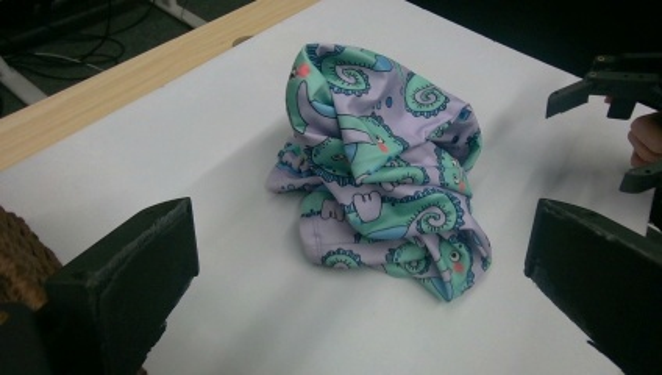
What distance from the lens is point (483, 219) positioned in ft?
1.091

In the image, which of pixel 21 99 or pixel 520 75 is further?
pixel 21 99

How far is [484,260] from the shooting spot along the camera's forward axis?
281 millimetres

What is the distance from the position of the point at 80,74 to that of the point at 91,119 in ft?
4.244

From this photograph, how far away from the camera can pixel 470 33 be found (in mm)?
525

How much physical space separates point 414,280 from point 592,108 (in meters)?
0.359

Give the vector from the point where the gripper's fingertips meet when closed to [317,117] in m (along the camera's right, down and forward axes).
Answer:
(-0.020, -0.060, 0.144)

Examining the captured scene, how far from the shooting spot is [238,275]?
0.279 meters

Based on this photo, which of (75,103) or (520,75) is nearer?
(75,103)

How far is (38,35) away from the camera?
1.447 m

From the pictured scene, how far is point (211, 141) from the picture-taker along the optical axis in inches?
14.25

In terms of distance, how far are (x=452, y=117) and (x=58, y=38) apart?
1859 millimetres

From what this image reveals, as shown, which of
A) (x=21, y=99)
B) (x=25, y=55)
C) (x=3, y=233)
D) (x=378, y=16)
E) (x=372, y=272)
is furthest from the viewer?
(x=25, y=55)

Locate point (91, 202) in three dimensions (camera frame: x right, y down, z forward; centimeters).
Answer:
(-22.0, 1.3, 30.8)

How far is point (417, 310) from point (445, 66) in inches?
13.54

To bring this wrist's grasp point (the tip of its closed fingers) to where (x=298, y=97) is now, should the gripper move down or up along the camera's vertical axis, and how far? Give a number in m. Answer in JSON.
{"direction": "up", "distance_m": 0.076}

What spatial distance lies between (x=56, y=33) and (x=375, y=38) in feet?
5.529

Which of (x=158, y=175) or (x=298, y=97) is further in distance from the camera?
(x=158, y=175)

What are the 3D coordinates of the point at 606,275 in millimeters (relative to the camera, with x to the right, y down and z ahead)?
(55, 18, 67)

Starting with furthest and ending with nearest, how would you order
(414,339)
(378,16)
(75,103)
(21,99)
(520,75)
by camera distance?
(21,99), (378,16), (520,75), (75,103), (414,339)

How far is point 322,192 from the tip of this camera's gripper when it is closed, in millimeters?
180

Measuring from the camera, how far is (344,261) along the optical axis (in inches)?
10.75

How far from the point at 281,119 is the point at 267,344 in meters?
0.239

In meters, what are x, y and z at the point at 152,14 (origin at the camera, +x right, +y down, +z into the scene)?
(-0.874, -0.845, 1.642)

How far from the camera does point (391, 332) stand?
26.4 centimetres

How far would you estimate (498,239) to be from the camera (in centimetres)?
32.2

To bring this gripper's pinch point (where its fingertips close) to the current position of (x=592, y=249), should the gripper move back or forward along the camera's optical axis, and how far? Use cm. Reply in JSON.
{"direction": "back", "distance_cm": 4.3}
